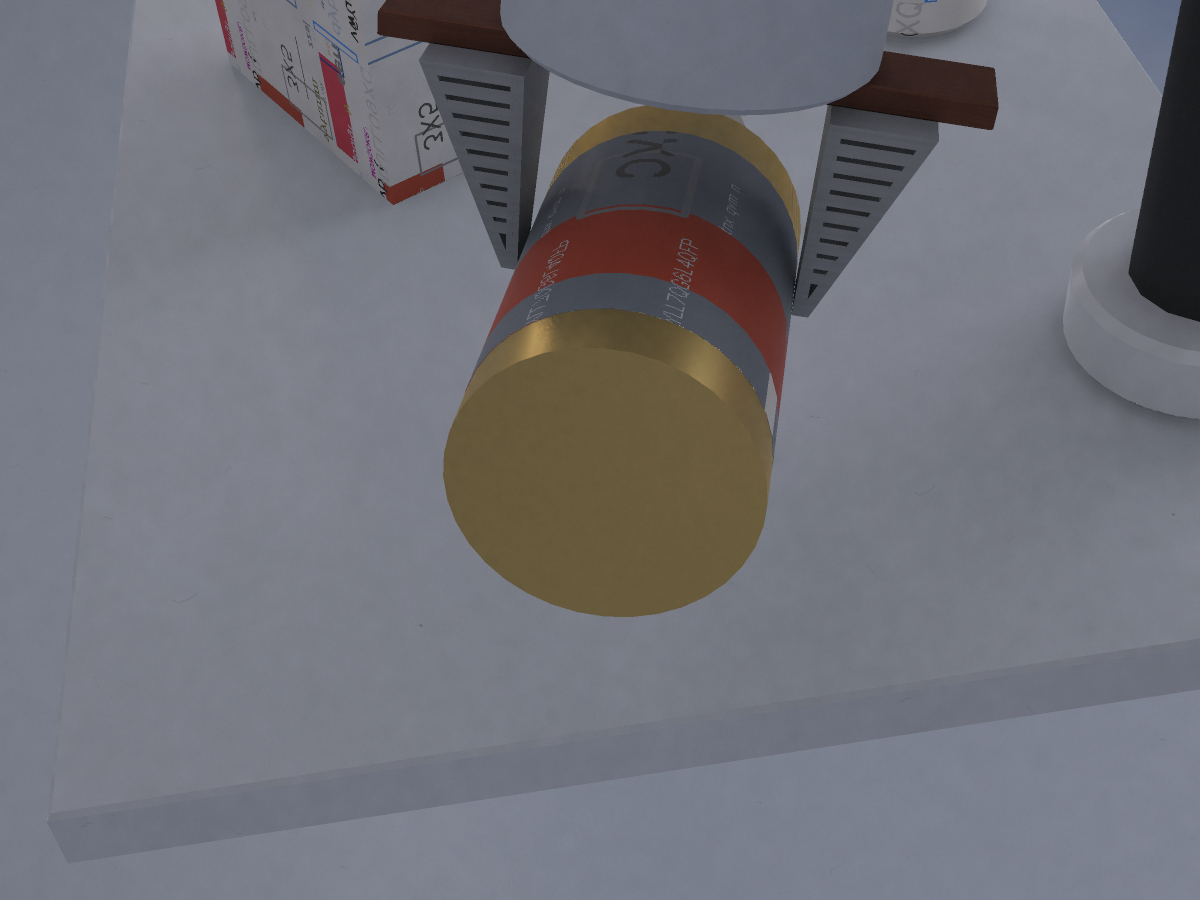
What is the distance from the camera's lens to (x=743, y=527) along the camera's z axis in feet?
1.12

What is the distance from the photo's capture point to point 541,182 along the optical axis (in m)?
0.83

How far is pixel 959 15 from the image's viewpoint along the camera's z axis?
89.1 centimetres

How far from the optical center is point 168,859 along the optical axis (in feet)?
5.12

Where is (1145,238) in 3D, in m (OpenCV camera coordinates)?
(0.215, -0.083, 0.677)

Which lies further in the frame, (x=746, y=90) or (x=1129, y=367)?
(x=1129, y=367)

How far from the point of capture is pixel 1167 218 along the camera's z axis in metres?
0.66

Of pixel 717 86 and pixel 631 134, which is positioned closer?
pixel 717 86

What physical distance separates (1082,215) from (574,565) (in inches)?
19.94

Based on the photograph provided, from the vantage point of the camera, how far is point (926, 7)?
2.895 ft

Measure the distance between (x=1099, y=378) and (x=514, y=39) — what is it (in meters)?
0.41

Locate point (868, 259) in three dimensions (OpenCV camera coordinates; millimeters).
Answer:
(121, -86, 772)

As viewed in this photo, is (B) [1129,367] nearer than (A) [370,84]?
Yes

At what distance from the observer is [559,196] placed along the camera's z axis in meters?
0.40

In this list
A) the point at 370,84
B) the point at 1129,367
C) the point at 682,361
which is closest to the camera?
the point at 682,361

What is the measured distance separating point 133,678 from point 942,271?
1.266 ft

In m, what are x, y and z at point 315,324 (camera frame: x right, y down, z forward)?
(-0.126, -0.056, 0.763)

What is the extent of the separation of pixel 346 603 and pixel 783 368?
31.2cm

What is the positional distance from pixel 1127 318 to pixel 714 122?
0.33 meters

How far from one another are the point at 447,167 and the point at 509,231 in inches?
17.58

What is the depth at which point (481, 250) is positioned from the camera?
2.606 feet

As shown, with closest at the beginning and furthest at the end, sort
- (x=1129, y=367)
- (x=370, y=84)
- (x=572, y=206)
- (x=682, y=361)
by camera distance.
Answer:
1. (x=682, y=361)
2. (x=572, y=206)
3. (x=1129, y=367)
4. (x=370, y=84)

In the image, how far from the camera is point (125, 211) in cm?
83.3
